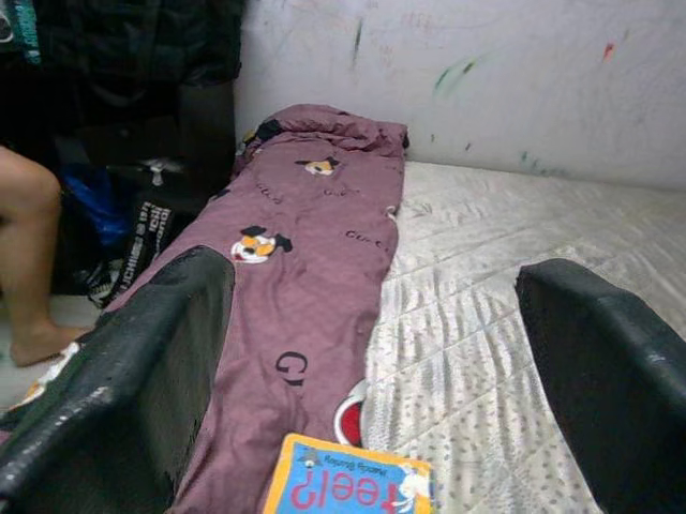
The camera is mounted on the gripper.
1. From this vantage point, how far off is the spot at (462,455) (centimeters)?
49 cm
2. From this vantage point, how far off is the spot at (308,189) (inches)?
42 in
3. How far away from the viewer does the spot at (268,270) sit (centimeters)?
76 cm
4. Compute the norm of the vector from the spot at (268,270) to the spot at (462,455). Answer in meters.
0.42 m
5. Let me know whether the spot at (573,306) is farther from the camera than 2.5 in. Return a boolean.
true
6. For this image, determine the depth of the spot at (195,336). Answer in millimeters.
76 mm
